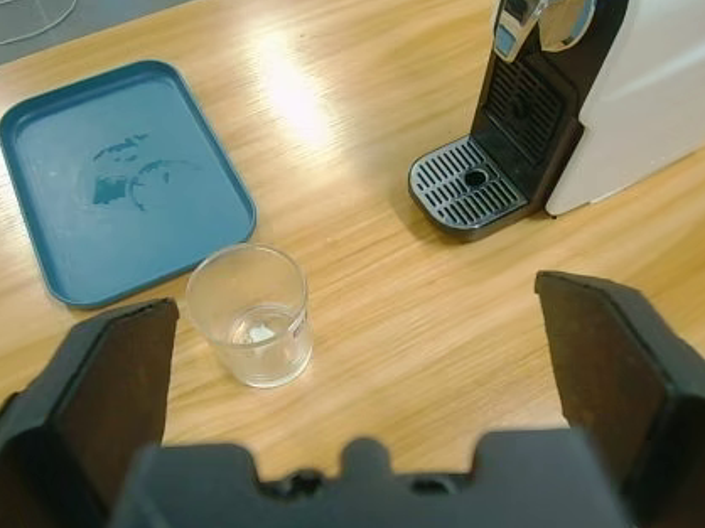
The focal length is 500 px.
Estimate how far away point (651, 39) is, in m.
0.28
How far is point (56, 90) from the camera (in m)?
0.46
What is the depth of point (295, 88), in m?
0.48
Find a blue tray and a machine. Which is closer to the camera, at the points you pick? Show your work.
Blue tray: at (129, 188), depth ≈ 43.1 cm
Machine: at (641, 10), depth ≈ 25.7 cm
Comparison: 25.7 < 43.1
Answer: machine
